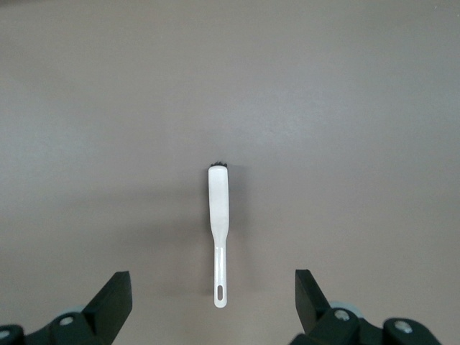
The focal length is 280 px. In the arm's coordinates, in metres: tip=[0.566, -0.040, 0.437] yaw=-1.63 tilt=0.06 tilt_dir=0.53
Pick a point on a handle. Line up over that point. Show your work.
Handle: pixel (219, 251)
Spot straight below the gripper: (231, 187)
Error right in the image ≈ -0.025 m
Error up in the image ≈ -0.123 m
Image right, in the arm's axes = (cos(yaw), sin(yaw)) = (cos(-1.63), sin(-1.63)) = (-0.059, -0.998)
Image up, in the arm's axes = (-sin(yaw), cos(yaw)) = (0.998, -0.059)
Move = error right * image right + error up * image up = -0.025 * (-0.059, -0.998) + (-0.123) * (0.998, -0.059) = (-0.121, 0.032) m
Goal = tip + move = (0.566, -0.040) + (-0.121, 0.032) = (0.445, -0.008) m
Distance to move = sqrt((-0.121)^2 + 0.032^2) = 0.125 m
Lined up already (within 0.02 m)? 0.125 >= 0.02, so no
